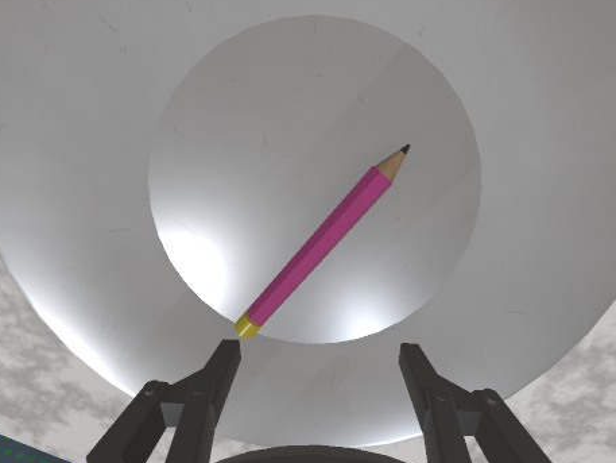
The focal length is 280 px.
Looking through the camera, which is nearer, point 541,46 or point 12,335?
point 541,46

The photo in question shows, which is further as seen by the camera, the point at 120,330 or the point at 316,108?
the point at 120,330

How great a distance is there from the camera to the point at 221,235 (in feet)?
0.41

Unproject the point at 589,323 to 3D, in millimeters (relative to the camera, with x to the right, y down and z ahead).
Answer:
(112, 37, 109)

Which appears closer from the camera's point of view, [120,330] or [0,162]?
[0,162]

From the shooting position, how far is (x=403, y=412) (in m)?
0.14

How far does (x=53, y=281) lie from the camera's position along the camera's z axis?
0.385 feet

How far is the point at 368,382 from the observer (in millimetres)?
141

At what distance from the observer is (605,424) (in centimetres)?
16.0

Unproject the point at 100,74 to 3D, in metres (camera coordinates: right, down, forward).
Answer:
(-0.071, -0.053, 0.099)

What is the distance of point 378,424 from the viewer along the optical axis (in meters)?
0.14

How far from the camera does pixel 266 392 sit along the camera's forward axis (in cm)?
14.3

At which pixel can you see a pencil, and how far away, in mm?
(321, 243), 113 mm

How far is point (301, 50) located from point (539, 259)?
4.81 inches

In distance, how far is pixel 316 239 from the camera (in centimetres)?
11.5

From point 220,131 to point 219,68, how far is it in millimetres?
21

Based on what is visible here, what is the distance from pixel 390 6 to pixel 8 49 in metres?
0.12

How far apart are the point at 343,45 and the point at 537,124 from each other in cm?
7.3

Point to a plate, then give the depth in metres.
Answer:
(259,134), 0.110 metres
